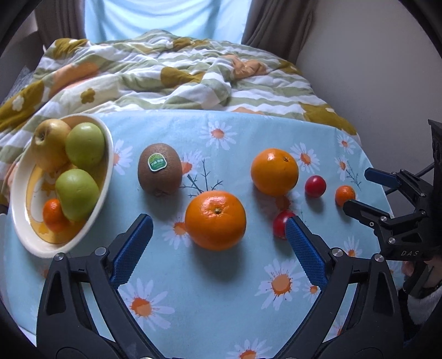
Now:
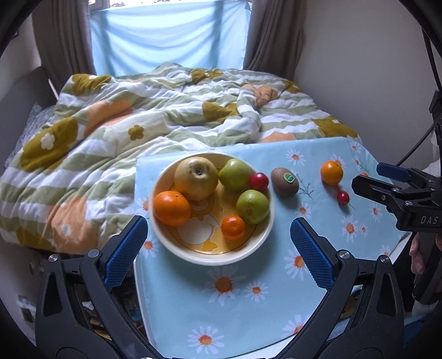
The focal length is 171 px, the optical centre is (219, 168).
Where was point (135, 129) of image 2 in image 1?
[88, 92]
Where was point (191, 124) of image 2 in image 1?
[146, 90]
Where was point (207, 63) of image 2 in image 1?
[202, 34]
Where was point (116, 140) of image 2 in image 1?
[69, 103]
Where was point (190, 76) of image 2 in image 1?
[171, 43]
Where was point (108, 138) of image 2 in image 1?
[63, 101]
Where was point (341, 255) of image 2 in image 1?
on the gripper
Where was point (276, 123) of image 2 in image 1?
[251, 99]
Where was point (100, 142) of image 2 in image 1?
[55, 105]
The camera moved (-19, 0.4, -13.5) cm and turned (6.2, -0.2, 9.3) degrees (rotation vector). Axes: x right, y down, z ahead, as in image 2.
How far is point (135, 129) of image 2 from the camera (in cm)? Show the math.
Same point in image 1: (88, 92)
Lens distortion: too large to triangulate
Estimated depth ≈ 60.3 cm
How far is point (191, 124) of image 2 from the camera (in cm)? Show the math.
Same point in image 1: (146, 90)
Lens distortion: too large to triangulate
Estimated depth ≈ 70.0 cm
